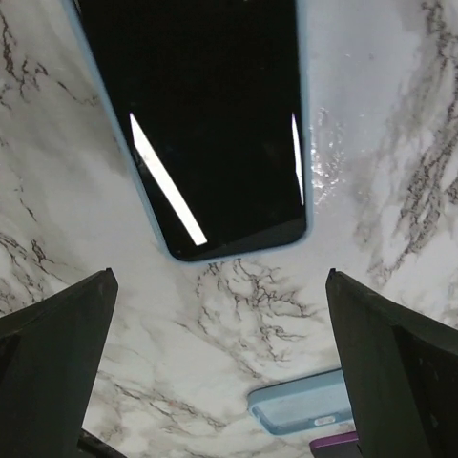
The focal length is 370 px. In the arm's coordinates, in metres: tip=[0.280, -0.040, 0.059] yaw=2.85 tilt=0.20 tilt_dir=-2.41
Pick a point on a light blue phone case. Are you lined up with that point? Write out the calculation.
Light blue phone case: at (98, 81)
Going straight down, the gripper lands at: (215, 225)
Offset right in the picture ≈ -0.037 m
Offset up in the picture ≈ 0.068 m
Picture right, in the arm's axes = (cos(yaw), sin(yaw)) = (cos(2.85), sin(2.85)) = (-0.958, 0.287)
Picture up, in the arm's axes = (-sin(yaw), cos(yaw)) = (-0.287, -0.958)
Move = offset right · picture right + offset up · picture up = -0.037 · (-0.958, 0.287) + 0.068 · (-0.287, -0.958) = (0.016, -0.076) m
New position = tip + move = (0.280, -0.040) + (0.016, -0.076) = (0.296, -0.116) m
Distance to move = √(0.016² + (-0.076)²) = 0.078 m
Lined up (within 0.02 m)? 0.078 ≥ 0.02, so no
